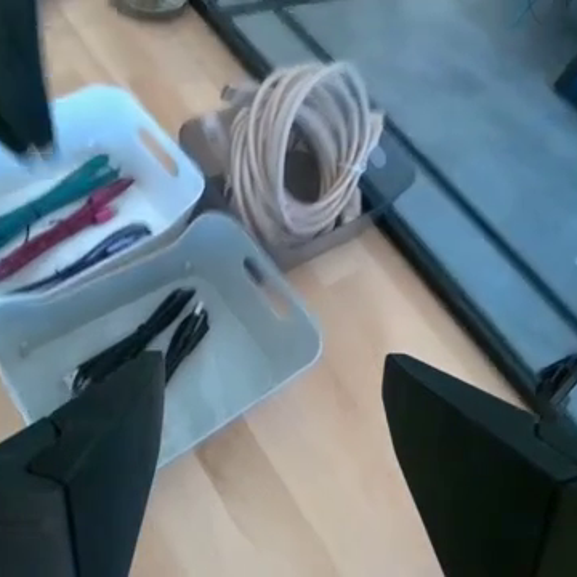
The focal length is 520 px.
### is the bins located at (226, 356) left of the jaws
yes

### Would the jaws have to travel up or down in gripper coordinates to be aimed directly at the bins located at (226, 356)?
down

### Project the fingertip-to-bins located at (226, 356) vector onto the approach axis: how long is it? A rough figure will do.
28 centimetres

